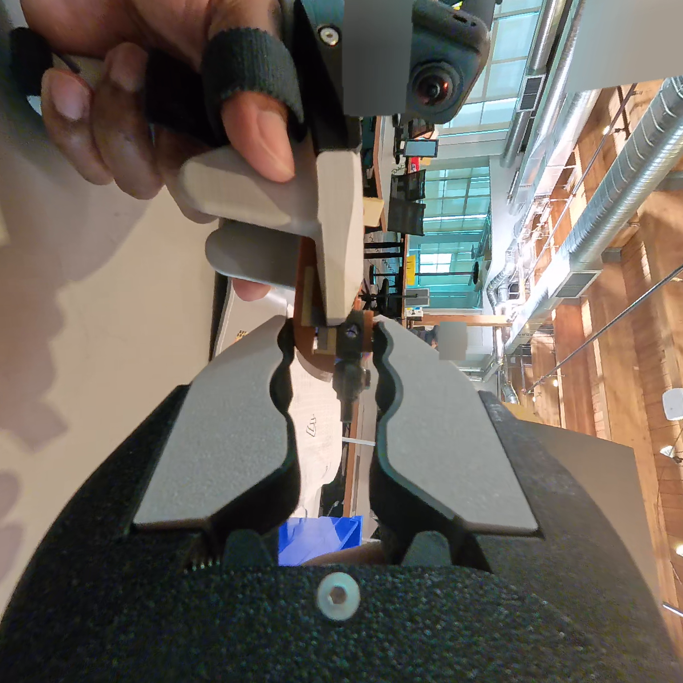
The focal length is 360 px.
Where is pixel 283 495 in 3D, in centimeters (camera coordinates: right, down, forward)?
(-1.2, 3.1, 7.1)

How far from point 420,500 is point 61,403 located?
18.3 cm

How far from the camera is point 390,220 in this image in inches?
128.66

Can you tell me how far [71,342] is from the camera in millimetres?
175

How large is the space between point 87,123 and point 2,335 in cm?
9.2

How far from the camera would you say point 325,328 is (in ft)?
0.425

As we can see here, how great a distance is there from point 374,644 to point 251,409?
53 mm

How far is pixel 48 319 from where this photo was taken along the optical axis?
0.537 ft

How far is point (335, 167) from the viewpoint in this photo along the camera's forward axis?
117mm

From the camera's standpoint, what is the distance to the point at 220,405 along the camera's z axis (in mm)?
86

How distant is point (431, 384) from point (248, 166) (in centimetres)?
9.3

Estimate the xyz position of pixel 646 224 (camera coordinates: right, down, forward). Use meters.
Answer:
(2.938, -1.121, 3.528)

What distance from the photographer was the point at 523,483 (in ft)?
0.230

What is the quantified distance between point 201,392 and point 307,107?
10.0 centimetres

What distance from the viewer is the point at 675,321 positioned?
3151 millimetres

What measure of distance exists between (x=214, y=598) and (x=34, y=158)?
19.8 centimetres

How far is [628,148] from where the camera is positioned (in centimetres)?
299.6

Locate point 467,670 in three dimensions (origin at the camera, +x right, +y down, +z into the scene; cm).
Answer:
(1.5, 4.0, 4.3)
